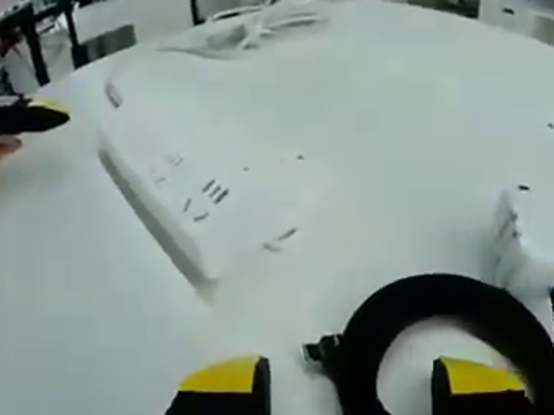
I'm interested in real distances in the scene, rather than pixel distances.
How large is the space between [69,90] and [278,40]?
0.36m

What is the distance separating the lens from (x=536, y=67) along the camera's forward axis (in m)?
0.43

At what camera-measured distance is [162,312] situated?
6.37 inches

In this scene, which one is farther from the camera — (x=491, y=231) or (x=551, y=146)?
(x=551, y=146)

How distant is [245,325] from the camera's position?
152mm

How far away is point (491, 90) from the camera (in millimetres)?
334

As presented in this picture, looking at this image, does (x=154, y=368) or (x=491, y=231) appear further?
(x=491, y=231)

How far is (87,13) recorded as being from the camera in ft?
5.58

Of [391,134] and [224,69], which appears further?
[224,69]

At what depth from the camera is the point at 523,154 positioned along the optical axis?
0.23 metres

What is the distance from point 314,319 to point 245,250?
0.169ft

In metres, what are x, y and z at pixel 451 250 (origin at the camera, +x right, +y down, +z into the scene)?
(0.091, 0.023, 0.165)

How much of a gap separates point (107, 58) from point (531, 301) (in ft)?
2.46

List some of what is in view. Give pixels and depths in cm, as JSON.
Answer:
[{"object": "power strip", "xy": [198, 205], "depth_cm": 17.2}, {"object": "charger", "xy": [518, 249], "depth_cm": 11.9}]

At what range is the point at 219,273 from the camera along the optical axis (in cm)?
17.2

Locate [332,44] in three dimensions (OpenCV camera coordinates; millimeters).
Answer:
(75, -247, 480)

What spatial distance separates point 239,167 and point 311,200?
0.05 m

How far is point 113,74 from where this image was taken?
487mm
